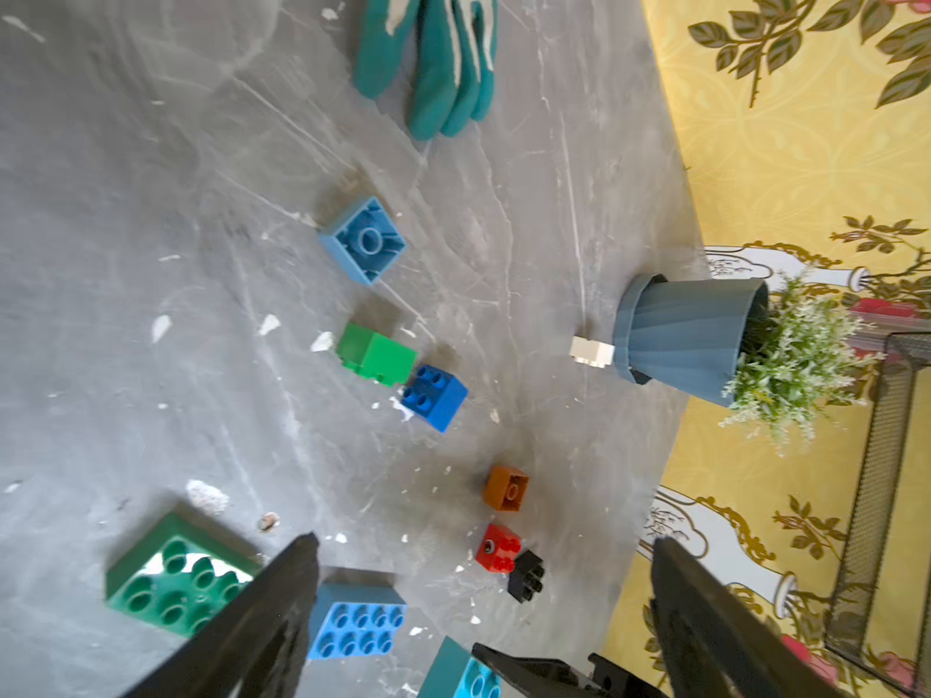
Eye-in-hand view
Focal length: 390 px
If the green square brick @ <372, 355> slid straight toward the gripper, which way would it move across this image, left or right?

Right

Which of the light blue lego brick @ <356, 619> or the blue square brick @ <434, 396> sits with a smaller gap to the image's lower border?

The light blue lego brick

From the camera's view, if the gripper moved a little leftward, would the space between it and the light blue lego brick @ <356, 619> get larger or smaller?

Smaller

